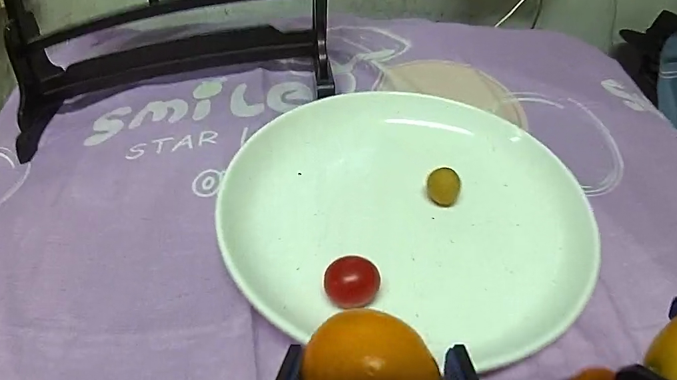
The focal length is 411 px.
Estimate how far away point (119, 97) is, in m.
0.373
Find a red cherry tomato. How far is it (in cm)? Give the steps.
Position in the image: (353, 282)
Opposite edges: (323, 286), (380, 277)
Size in pixels = sqrt((380 - 323)^2 + (286 - 277)^2) = 58 px
Physical size: about 3.2 cm
Distance = focal length * physical size / size in pixels = 411 * 3.2 / 58 = 22.7 cm
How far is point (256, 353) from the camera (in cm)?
21.7
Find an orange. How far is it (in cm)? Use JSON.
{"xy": [373, 370], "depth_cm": 9.7}
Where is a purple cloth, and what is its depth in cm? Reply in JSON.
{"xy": [43, 295], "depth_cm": 21.8}
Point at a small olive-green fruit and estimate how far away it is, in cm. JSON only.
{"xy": [443, 187], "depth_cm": 28.4}
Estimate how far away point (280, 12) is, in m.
0.897
